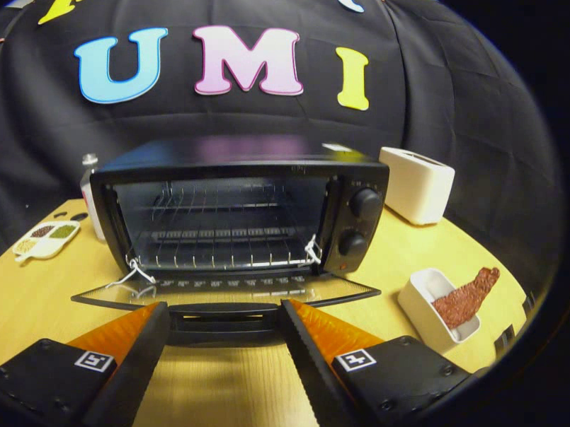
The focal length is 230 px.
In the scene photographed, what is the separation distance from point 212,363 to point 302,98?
829 mm

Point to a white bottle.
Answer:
(90, 196)

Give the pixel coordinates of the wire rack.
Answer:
(218, 235)

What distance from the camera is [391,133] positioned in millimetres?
914

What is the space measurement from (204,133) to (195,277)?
0.56 m

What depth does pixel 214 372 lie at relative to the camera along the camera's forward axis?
0.17 meters

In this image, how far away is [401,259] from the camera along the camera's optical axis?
1.263 feet

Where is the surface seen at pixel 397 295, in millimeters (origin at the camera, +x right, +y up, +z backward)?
(177, -134, -298)

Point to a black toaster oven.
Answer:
(238, 210)

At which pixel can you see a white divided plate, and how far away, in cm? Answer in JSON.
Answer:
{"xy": [46, 238], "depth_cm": 28.8}

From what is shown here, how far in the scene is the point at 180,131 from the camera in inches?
24.34

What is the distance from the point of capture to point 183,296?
0.844 ft

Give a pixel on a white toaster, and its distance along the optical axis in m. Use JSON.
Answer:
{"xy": [416, 185], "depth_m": 0.495}

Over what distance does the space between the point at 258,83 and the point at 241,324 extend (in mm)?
749

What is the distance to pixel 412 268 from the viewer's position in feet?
1.18

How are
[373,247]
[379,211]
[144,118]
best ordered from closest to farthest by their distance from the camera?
1. [379,211]
2. [373,247]
3. [144,118]

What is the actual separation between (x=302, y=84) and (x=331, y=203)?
0.65 meters

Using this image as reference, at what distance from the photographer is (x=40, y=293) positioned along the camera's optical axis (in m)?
0.18

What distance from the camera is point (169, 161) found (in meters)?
0.20

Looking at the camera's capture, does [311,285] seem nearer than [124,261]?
No

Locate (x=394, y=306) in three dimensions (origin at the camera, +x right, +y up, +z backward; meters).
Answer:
(0.163, -0.144, -0.277)

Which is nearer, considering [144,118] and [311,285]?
[311,285]

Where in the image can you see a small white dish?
(427, 309)
